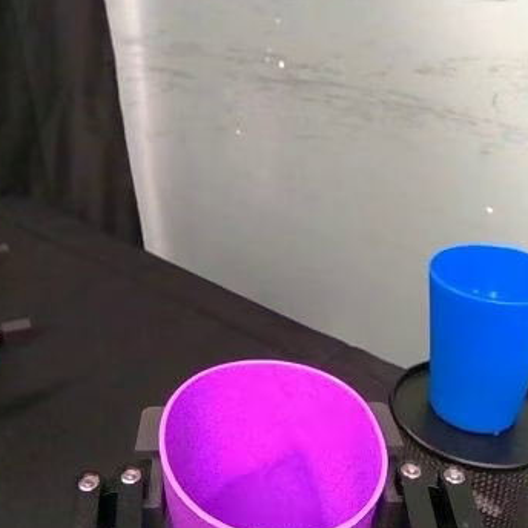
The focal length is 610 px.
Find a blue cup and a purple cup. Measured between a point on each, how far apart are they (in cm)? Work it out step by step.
Blue cup: at (476, 367), depth ≈ 28.5 cm
Purple cup: at (272, 447), depth ≈ 16.7 cm
Difference across the image ≈ 10.7 cm
Depth difference = 28.5 - 16.7 = 11.8 cm
Total distance = sqrt(difference across the image^2 + depth difference^2) = sqrt(10.7^2 + 11.8^2) = 15.9 cm
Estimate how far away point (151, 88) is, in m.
1.077
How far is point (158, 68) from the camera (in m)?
1.047
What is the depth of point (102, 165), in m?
1.056
